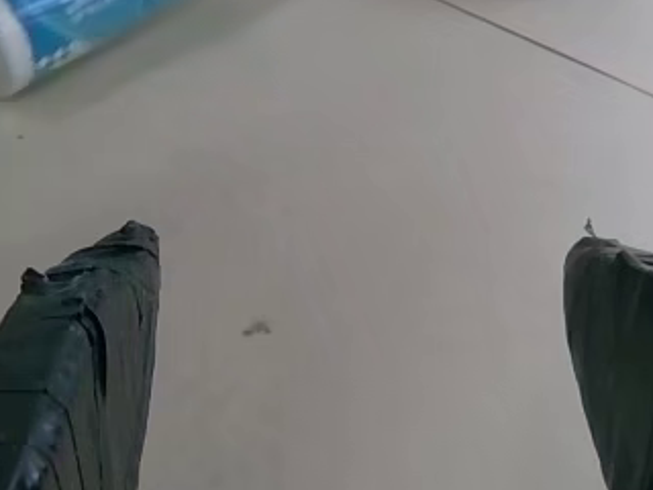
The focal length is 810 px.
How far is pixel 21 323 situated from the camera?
72 mm

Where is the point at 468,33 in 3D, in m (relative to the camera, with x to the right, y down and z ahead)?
(0.067, -0.101, 0.384)

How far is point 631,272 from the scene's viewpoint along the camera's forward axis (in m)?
0.086

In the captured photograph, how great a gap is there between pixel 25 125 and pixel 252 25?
0.391ft

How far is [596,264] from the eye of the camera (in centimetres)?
9.4

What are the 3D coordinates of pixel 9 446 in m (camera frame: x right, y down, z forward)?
(-0.024, 0.015, 0.060)

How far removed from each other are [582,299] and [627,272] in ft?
0.041

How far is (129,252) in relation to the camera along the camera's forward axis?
91mm

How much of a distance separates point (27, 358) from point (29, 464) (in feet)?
0.037

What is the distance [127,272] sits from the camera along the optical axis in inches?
3.36

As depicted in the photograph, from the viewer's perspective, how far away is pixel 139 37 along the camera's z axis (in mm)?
356

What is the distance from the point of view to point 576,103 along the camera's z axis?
347 millimetres

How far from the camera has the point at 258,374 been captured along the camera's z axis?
0.233m

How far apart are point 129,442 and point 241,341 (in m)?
0.159

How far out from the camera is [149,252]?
0.318 ft

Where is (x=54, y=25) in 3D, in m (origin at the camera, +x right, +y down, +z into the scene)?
(-0.106, -0.085, 0.302)
